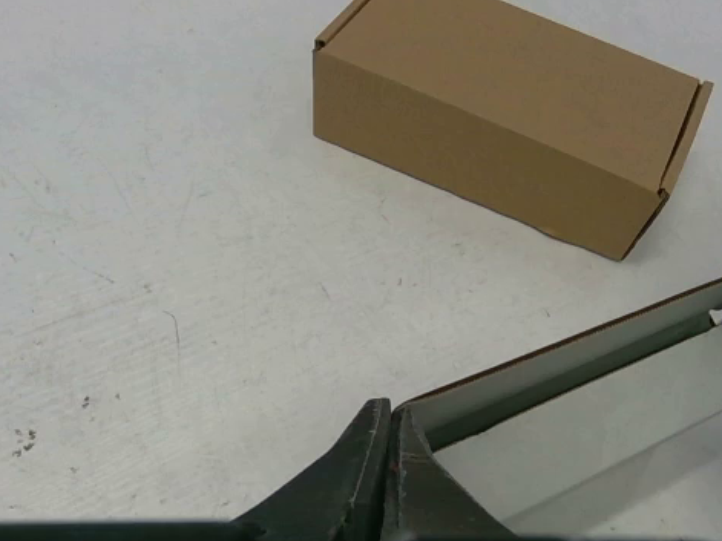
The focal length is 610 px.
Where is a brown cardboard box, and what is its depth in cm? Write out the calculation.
Pixel: (446, 83)
Endpoints: (317, 37), (676, 177)
Size in the image = √((676 − 317)² + (177 − 37)²) = 385 px
Real size ≈ 18.0 cm
Depth = focal length × real size ÷ size in the image = 610 × 18.0 ÷ 385 = 28.5 cm
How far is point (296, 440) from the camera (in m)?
0.244
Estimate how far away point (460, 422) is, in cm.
16.3
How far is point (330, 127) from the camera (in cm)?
31.7
